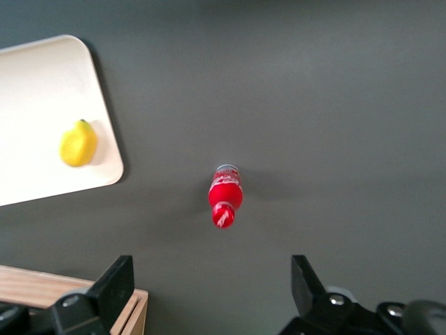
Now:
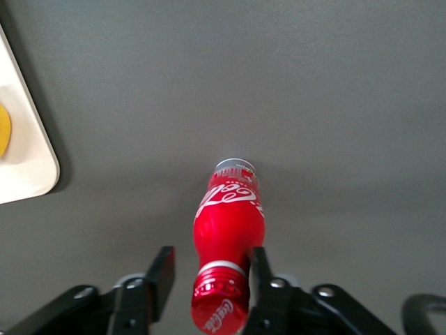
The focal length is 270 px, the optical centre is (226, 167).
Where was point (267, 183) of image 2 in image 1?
[246, 179]
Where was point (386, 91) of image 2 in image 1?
[312, 129]
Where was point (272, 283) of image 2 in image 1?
on the gripper
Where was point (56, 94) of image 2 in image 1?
[125, 125]
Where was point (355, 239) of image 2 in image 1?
[299, 214]
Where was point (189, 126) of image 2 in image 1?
[202, 145]
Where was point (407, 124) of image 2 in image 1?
[325, 147]
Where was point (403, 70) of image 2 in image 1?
[321, 118]
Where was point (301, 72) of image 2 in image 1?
[265, 117]
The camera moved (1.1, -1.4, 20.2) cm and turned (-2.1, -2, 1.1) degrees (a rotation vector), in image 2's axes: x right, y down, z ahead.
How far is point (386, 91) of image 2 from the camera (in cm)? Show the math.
Same point in image 1: (312, 129)
Lens distortion: small
With the camera's turn undone = (312, 129) rotated by (2.1, 2, -1.1) degrees = (322, 117)
Disparity in x = 322 - 386 = -64 px
Pixels from centre = 322 - 226 = 96 px
Depth = (focal length × move right - pixels from centre × move ahead) / disparity = (270 × 1.1 - 96 × 20.2) / (-64) = (297 - 1939.2) / (-64) = -1642.2 / (-64) = 25.7 cm
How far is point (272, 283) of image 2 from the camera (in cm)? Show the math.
Same point in image 1: it moves with the camera, so can't triangulate
Depth ≈ 10.6 cm
